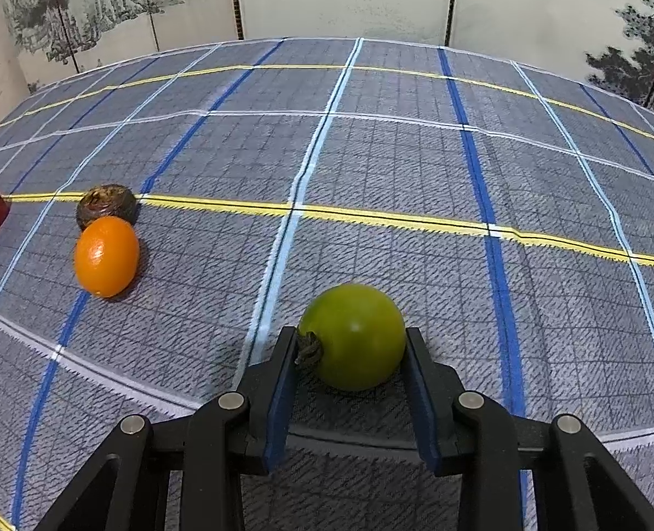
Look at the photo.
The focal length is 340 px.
The distance from the camera to the orange at (106, 255) minus the distance to the spot at (265, 522) comes out to 1.6 inches.
Of the spot at (422, 503) and the spot at (614, 304), the shallower in depth is the spot at (422, 503).
The distance from the spot at (96, 351) to the spot at (614, 304) is 10.2 inches.
From where the picture was taken, the spot at (446, 246) is about 6.2 inches away.
The spot at (96, 351) and the spot at (386, 327) differ in depth, and the closer of them is the spot at (386, 327).
The z-distance from the camera to the spot at (207, 347) is 5.2 inches.
